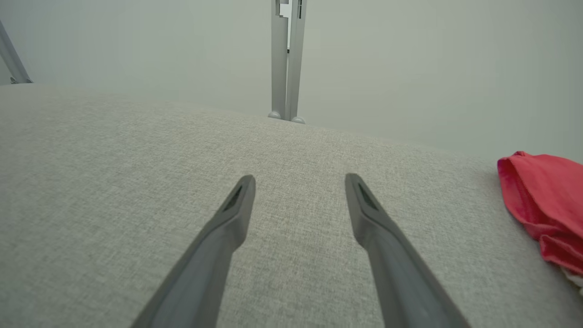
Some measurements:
Input: What margin of depth does pixel (102,86) have over pixel (342,256)?
(1) 104.9 cm
(2) 298.2 cm
(3) 62.2 cm
(4) 176.9 cm
Output: 3
Input: How far into the scene is pixel (290,303), counting from the camera?
(1) 48.0 cm
(2) 17.8 cm
(3) 29.2 cm
(4) 10.8 cm
Output: 4
Input: whether pixel (235,142) is farther from the viewer than pixel (507,310)
(1) No
(2) Yes
Output: 2
